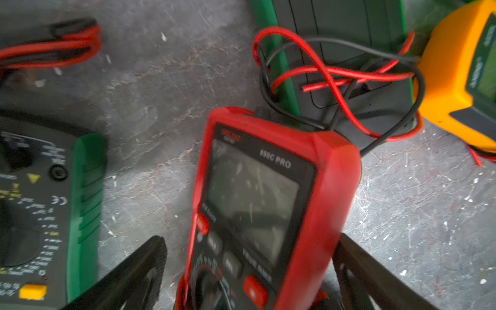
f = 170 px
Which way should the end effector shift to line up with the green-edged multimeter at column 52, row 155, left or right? left
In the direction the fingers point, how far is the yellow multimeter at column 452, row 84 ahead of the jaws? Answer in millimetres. 45mm
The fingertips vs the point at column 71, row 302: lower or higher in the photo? higher
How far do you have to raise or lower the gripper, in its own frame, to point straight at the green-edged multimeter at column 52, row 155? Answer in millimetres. 38mm up
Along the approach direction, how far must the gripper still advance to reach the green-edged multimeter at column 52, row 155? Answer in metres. 0.027m
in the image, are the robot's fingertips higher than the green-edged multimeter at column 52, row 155 no
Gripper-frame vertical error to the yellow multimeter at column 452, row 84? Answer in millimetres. 73mm up
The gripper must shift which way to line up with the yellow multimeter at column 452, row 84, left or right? right
